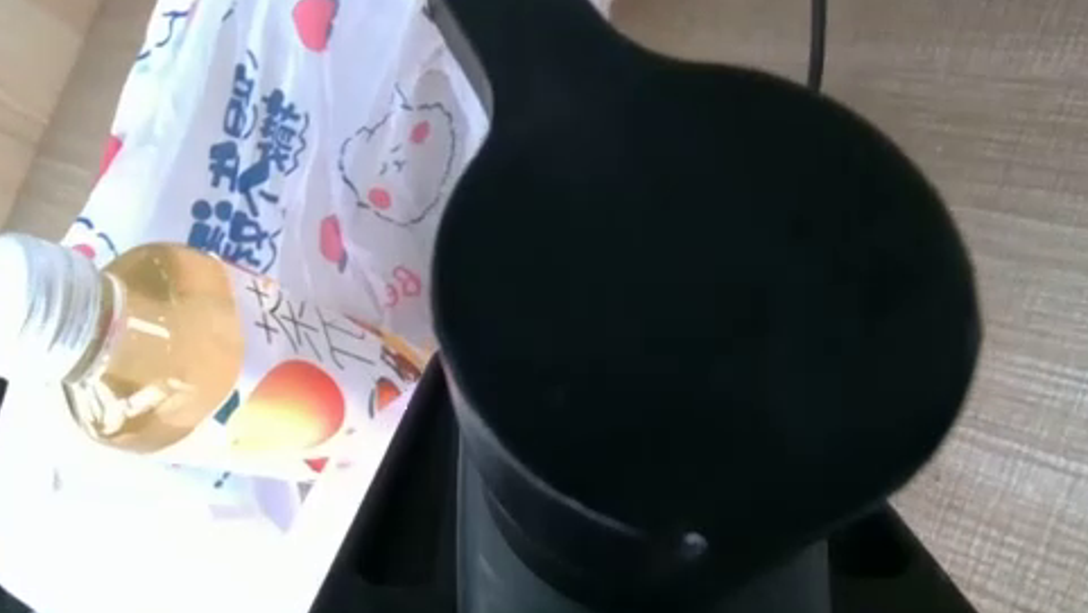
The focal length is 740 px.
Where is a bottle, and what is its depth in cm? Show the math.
Pixel: (220, 376)
Edge pixels: (140, 454), (217, 260)
Apparent size = √((217 − 140)² + (454 − 260)²) = 209 px
Actual size ≈ 6.7 cm
Distance = focal length × actual size / apparent size = 740 × 6.7 / 209 = 23.7 cm
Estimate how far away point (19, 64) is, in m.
0.609
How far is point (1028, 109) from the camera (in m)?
0.238
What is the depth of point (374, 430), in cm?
28.1
